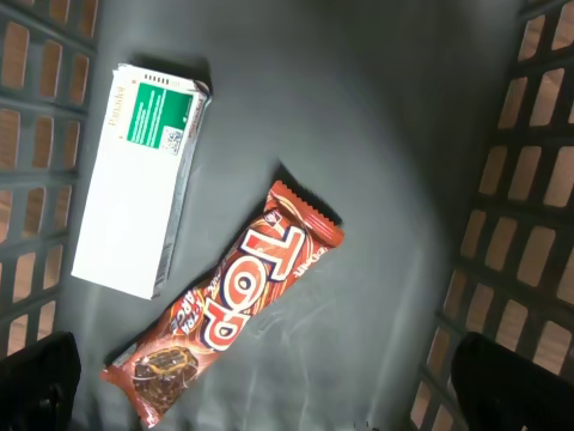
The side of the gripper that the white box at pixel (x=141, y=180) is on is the left.
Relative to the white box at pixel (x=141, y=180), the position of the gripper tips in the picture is lower.
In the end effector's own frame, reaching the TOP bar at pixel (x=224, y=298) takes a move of 22 mm to the left, 73 mm down and 115 mm forward.
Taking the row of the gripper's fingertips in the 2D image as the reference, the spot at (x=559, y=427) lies below it.
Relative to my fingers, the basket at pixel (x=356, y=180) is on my right.
